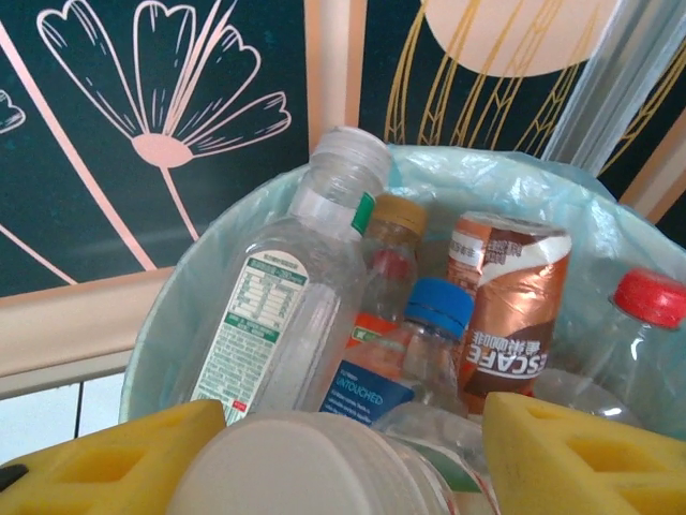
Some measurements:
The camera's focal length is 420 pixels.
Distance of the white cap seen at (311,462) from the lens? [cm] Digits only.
6.3
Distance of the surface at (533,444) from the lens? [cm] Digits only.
6.9
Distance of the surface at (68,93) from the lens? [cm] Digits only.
27.6
